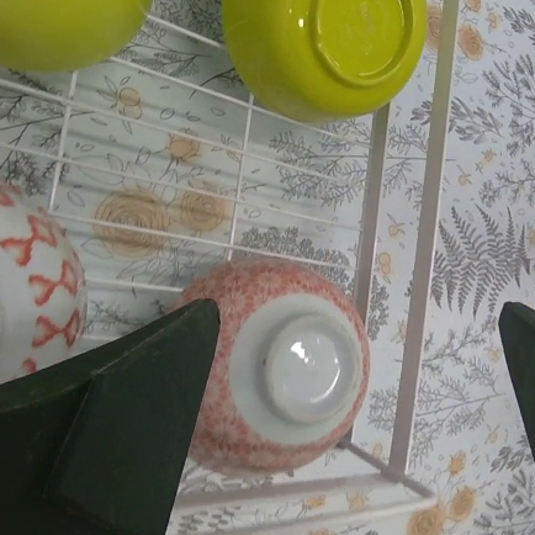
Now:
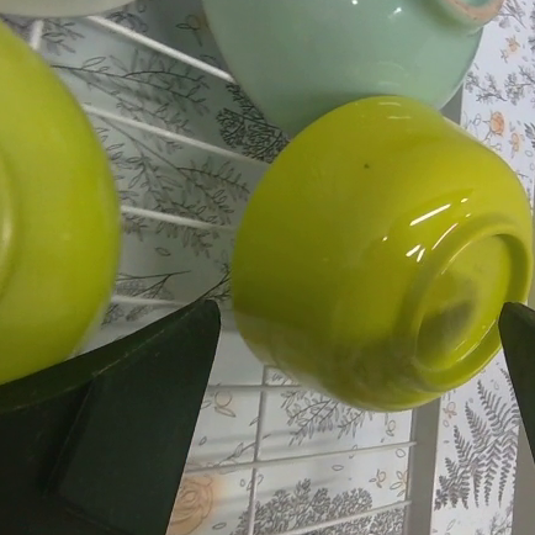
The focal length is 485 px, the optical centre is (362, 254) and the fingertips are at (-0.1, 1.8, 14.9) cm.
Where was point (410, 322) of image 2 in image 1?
[314, 15]
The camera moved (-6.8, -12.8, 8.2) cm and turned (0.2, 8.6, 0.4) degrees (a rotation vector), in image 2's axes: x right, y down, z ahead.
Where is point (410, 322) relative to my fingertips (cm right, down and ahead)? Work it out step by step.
Match in image 1: (314, 15)
Lens distortion: small
With the camera's turn undone = (314, 15) rotated by (-0.2, -8.6, -0.4) degrees = (237, 11)
Parallax in y = 11 − 322 = -311 px
Pixels from centre = 11 − 254 = -243 px
Depth = (focal length × move down − pixels from centre × move ahead) ÷ parallax = (485 × (-12.8) − (-243) × 8.2) ÷ (-311) = (-6208 − (-1992.6)) ÷ (-311) = -4215.4 ÷ (-311) = 13.6 cm
Right of the camera = (x − centre x) × depth ÷ focal length = (410 − 362) × 13.6 ÷ 485 = 1.3 cm
Down from the camera = (y − centre y) × depth ÷ focal length = (322 − 254) × 13.6 ÷ 485 = 1.9 cm
From the fingertips = (right, down, depth) − fingertips = (1.3, 1.9, 13.6) − (-0.1, 1.8, 14.9) = (1.4, 0.1, -1.3) cm
Between the fingers? yes
